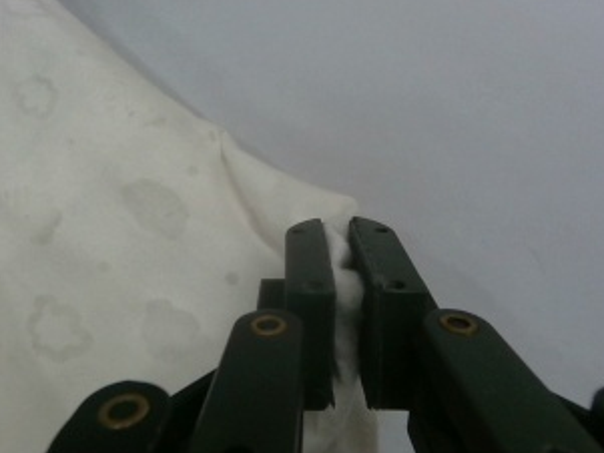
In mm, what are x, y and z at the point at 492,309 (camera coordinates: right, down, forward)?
(57, 25, 130)

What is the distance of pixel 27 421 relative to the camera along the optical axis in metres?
0.095

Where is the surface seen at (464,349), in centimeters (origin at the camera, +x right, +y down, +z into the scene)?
(2.4, 1.8, 6.4)

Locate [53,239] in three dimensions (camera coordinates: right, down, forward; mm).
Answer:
(-68, 4, 118)

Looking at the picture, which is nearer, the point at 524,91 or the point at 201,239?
the point at 201,239

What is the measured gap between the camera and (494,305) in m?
0.130

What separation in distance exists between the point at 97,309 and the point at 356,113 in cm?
11.1

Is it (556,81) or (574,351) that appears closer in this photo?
(574,351)

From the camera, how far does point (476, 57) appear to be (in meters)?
0.182

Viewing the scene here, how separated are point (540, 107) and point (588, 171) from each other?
3.2 centimetres

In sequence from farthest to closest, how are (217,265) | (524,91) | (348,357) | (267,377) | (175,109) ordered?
(524,91), (175,109), (217,265), (348,357), (267,377)

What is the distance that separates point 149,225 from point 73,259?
2.1 cm

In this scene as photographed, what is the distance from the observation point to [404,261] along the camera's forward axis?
0.278ft

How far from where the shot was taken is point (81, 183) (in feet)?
0.418

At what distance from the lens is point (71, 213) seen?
4.80 inches

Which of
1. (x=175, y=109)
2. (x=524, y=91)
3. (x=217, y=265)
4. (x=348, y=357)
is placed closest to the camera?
(x=348, y=357)

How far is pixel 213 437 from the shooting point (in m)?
0.049

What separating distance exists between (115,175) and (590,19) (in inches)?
8.36

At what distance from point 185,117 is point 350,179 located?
0.193 ft

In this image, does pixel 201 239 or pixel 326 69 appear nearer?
pixel 201 239

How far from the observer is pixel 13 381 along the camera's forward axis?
9.7cm

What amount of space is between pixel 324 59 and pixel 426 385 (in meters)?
0.143

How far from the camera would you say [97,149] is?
0.133 m
